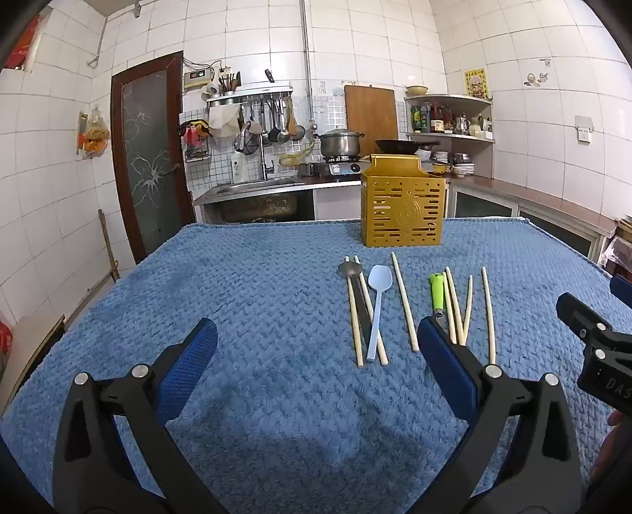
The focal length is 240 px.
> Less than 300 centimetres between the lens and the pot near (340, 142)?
yes
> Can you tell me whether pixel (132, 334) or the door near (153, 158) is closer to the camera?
pixel (132, 334)
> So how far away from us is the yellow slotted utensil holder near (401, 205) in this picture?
40.7 centimetres
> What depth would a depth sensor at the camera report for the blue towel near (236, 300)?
30.6 centimetres
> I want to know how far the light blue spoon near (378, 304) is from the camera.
26.7 centimetres
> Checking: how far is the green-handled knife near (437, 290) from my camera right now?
28.3 centimetres
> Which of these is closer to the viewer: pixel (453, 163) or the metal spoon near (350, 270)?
the metal spoon near (350, 270)
